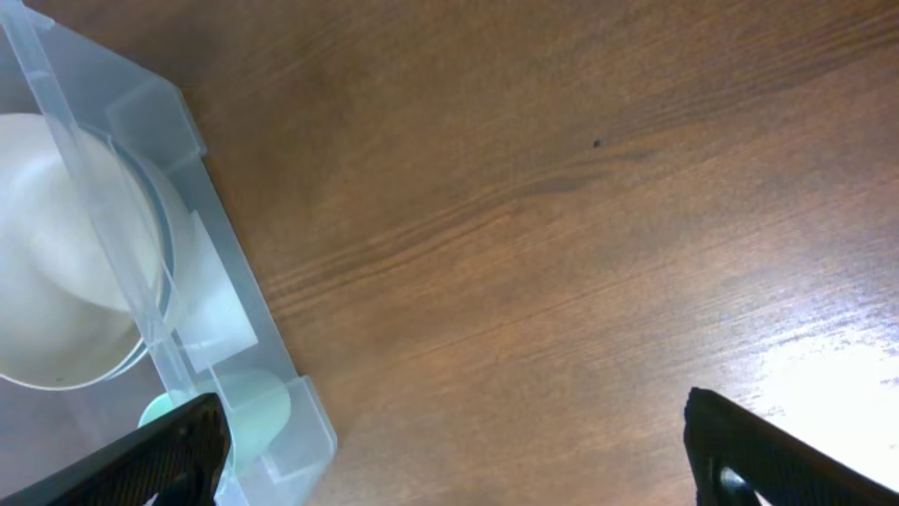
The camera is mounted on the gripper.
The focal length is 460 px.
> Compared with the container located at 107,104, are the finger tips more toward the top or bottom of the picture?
bottom
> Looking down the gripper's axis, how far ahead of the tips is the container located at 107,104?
approximately 32.2 centimeters
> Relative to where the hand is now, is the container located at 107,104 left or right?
left
